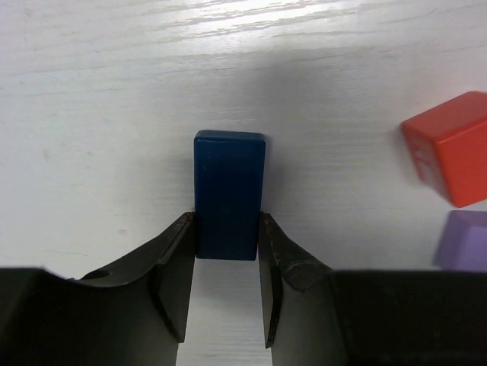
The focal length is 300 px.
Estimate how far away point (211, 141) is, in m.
0.125
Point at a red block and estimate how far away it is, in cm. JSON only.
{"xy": [445, 137], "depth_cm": 9.9}
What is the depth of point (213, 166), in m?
0.129
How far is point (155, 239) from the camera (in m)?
0.105
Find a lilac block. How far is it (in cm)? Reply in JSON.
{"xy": [462, 249], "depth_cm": 12.7}
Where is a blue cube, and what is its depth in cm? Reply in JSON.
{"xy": [229, 158], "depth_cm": 12.7}
